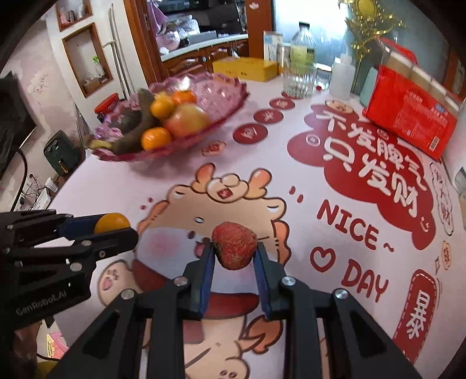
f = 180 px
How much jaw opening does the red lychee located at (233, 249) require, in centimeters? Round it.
about 3 centimeters
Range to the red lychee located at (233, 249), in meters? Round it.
about 0.10 meters
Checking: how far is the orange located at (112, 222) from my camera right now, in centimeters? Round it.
about 12 centimeters
